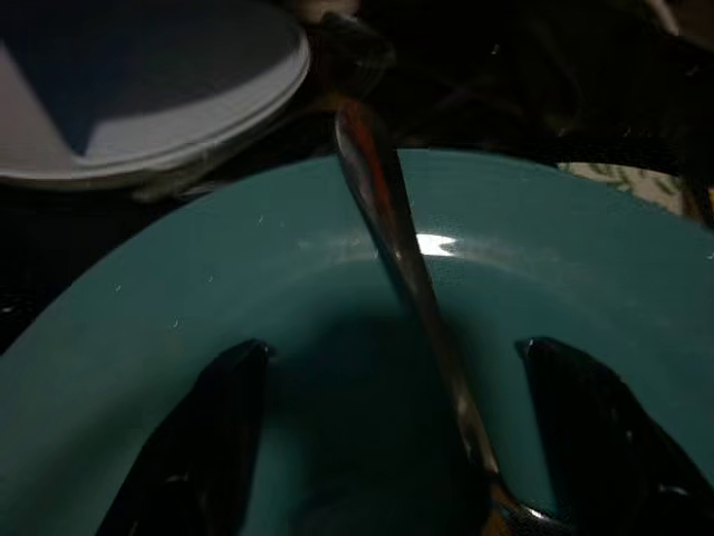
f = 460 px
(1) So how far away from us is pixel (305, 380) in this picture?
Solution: Estimated at 114 mm.
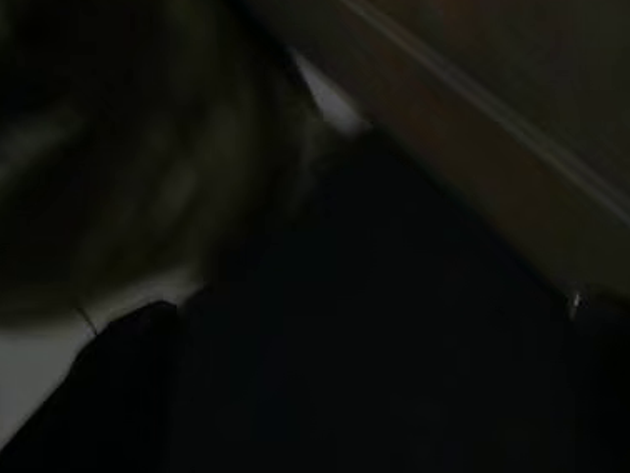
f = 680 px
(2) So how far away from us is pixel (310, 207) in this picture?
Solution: Estimated at 816 mm.
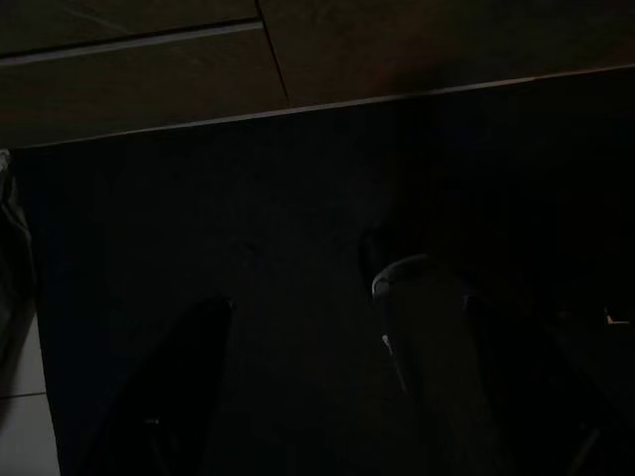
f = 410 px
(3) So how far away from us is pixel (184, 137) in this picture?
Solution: Estimated at 643 mm.
